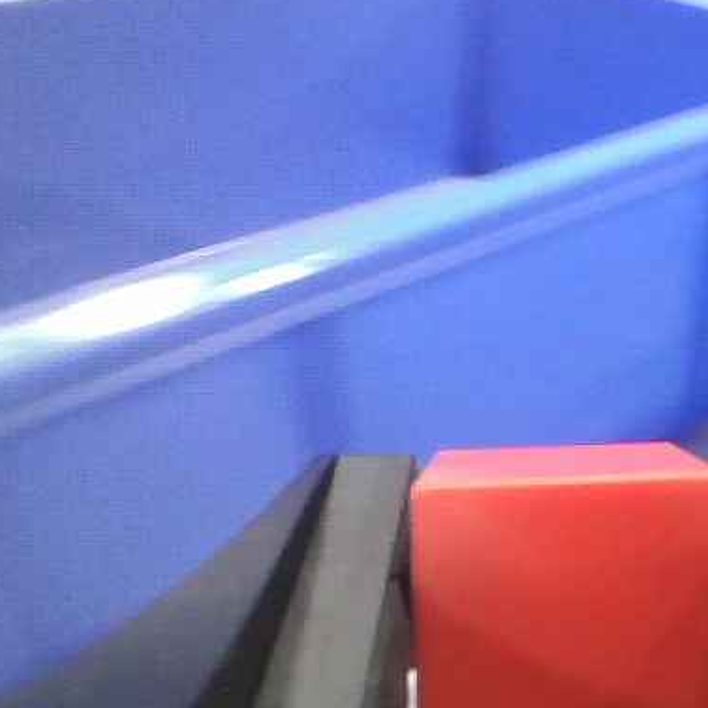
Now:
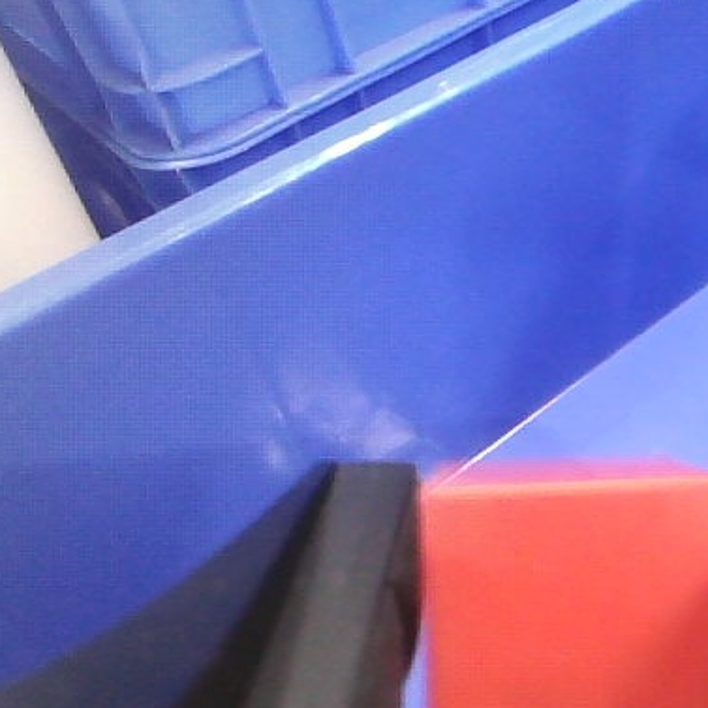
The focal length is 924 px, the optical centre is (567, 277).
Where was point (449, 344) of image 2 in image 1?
[222, 170]
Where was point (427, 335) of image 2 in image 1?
[205, 156]
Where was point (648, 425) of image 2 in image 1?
hidden
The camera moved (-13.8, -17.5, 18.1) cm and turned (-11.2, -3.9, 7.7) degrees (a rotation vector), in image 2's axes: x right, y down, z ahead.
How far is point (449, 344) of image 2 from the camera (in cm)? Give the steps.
In image 1: (222, 170)
Lens distortion: small
With the camera's turn undone = (222, 170) rotated by (11.2, 3.9, -7.7) degrees = (257, 30)
Disparity in y = 30 − 344 = -314 px
Pixels from centre = 30 − 277 = -247 px
Depth = (focal length × move down − pixels from centre × move ahead) ÷ disparity = (924 × (-17.5) − (-247) × 18.1) ÷ (-314) = (-16170 − (-4470.7)) ÷ (-314) = -11699.3 ÷ (-314) = 37.3 cm
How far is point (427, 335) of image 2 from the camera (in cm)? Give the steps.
In image 1: (205, 156)
Lens distortion: small
With the camera's turn undone = (205, 156) rotated by (11.2, 3.9, -7.7) degrees = (238, 18)
Disparity in y = 18 − 335 = -317 px
Pixels from centre = 18 − 277 = -259 px
Depth = (focal length × move down − pixels from centre × move ahead) ÷ disparity = (924 × (-17.5) − (-259) × 18.1) ÷ (-317) = (-16170 − (-4687.9)) ÷ (-317) = -11482.1 ÷ (-317) = 36.2 cm
